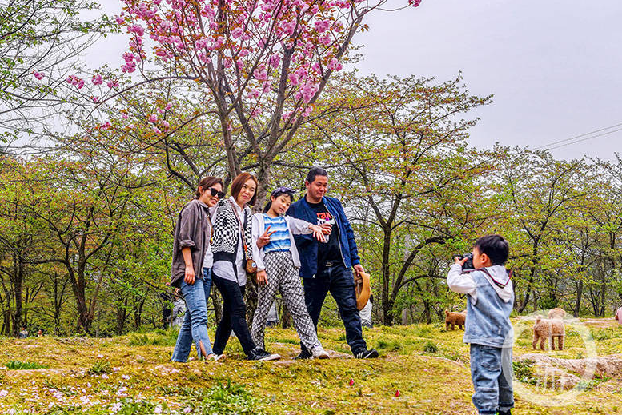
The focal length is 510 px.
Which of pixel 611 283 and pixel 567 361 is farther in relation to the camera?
pixel 611 283

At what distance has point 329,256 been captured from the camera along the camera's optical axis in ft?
19.6

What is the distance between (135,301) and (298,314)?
58.5 feet

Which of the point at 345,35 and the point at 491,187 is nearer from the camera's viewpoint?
the point at 345,35

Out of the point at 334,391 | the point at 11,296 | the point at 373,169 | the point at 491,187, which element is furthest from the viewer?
the point at 11,296

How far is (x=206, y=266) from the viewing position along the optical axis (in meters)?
5.43

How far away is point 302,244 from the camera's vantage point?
5.96 meters

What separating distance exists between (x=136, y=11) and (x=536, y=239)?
67.1 ft

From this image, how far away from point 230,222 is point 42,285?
24.0m

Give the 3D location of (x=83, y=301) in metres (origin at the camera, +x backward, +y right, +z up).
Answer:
(-17.11, -7.64, -3.15)

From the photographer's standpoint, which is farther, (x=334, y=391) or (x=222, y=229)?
(x=222, y=229)

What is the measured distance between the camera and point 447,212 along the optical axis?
1684cm

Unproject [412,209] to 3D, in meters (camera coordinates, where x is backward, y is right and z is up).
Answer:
(-18.25, 3.64, -0.09)

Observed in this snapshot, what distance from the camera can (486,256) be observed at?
3.69 m

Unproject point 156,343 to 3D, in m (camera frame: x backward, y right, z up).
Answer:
(-8.46, -2.57, -2.26)

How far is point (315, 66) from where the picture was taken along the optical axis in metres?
8.51

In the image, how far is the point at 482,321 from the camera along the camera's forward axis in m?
3.56

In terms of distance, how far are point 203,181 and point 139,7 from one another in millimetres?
3484

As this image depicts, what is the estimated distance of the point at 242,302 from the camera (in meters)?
5.43

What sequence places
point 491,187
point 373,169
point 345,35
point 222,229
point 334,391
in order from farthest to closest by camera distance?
1. point 491,187
2. point 373,169
3. point 345,35
4. point 222,229
5. point 334,391

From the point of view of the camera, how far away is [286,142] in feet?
28.0

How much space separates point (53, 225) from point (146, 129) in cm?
786

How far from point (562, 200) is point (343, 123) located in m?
15.2
